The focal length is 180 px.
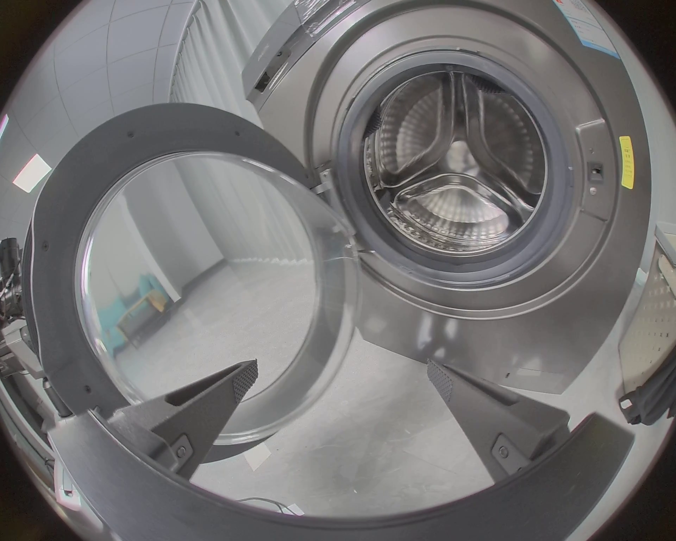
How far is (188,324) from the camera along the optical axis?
1.315 metres

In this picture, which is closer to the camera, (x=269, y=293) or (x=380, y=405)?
(x=380, y=405)

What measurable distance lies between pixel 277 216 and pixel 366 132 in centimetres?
125.7

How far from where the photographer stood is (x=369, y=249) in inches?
13.34

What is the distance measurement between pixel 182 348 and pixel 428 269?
5.161 feet

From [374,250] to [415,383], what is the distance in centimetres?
38.2

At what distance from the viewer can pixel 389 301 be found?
0.393 metres

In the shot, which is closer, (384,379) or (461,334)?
(461,334)

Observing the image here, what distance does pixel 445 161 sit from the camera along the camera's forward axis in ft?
1.282

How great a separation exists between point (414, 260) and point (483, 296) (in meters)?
0.130

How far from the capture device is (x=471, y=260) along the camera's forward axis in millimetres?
267

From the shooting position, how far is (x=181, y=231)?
229.4 cm

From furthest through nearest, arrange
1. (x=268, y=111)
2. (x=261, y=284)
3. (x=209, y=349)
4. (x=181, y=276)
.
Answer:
(x=181, y=276), (x=261, y=284), (x=209, y=349), (x=268, y=111)

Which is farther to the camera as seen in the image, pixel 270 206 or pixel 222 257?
pixel 222 257

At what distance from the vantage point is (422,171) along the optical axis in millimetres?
448

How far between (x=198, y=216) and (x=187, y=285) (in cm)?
112.5

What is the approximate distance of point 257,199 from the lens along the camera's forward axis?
4.504 feet

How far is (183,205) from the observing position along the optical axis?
2.305m

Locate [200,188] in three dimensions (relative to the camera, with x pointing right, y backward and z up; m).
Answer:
(-1.803, -1.934, 1.075)

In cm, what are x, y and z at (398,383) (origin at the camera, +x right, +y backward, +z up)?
(16.5, -44.5, -31.4)

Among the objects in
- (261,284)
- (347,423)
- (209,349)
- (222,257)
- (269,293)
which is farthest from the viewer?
(222,257)

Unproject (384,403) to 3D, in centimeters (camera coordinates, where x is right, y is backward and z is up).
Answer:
(12.1, -41.2, -35.2)

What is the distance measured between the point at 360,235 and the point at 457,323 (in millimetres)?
248
